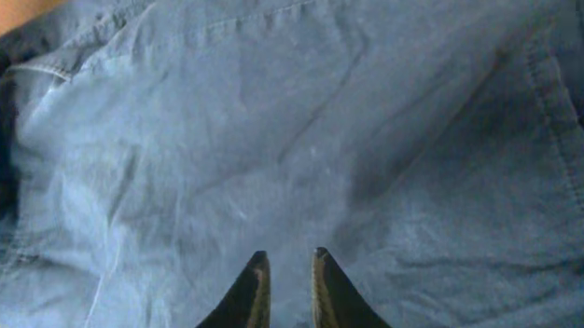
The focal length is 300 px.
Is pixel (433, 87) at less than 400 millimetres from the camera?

yes

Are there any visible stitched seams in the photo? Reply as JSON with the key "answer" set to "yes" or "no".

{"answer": "yes"}

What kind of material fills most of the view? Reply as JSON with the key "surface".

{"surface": "fabric"}

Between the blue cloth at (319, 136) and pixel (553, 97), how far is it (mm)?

about 119 millimetres

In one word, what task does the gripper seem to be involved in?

Folding

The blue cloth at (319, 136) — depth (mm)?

about 187 millimetres

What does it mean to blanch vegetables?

Boil briefly, then chill in ice water

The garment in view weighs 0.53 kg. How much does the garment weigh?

The garment weighs 0.53 kg.

